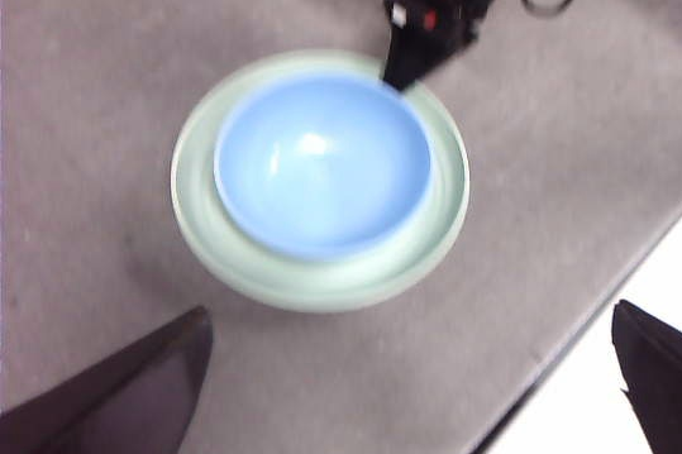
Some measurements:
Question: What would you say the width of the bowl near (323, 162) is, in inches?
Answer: I'd say 5.7 inches.

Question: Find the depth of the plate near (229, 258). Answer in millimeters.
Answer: Somewhere near 371 millimeters.

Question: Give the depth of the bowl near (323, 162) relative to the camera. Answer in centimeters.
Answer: Maybe 42.6 centimeters.

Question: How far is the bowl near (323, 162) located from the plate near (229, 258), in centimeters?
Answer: ~9.9 centimeters

